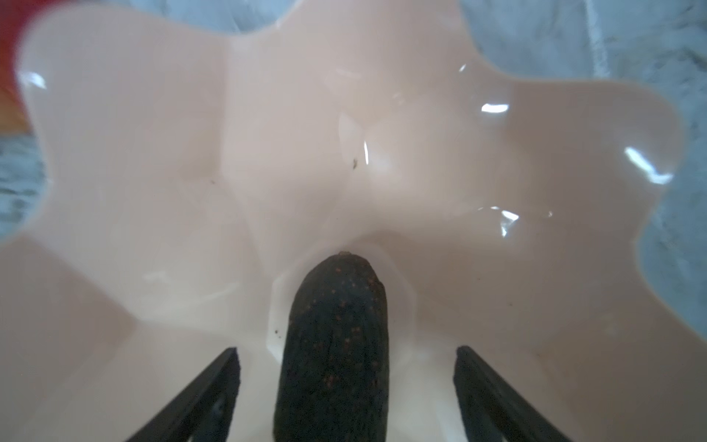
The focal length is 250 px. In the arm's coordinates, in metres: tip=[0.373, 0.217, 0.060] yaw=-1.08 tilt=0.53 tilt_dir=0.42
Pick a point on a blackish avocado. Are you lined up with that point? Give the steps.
Blackish avocado: pixel (336, 302)
Going straight down, the gripper lands at: (345, 359)
Error right in the picture ≈ -0.003 m
Error up in the picture ≈ 0.020 m
Picture right, in the arm's axes = (cos(yaw), sin(yaw)) = (cos(-1.08), sin(-1.08)) = (0.471, -0.882)
Picture up, in the arm's axes = (-sin(yaw), cos(yaw)) = (0.882, 0.471)
Move = error right × picture right + error up × picture up = -0.003 × (0.471, -0.882) + 0.020 × (0.882, 0.471) = (0.016, 0.012) m
Goal = tip + move = (0.373, 0.217) + (0.016, 0.012) = (0.389, 0.229) m
Distance to move = √(0.016² + 0.012²) = 0.02000 m
Lined up (within 0.02 m)? 0.02000 ≥ 0.02, so no
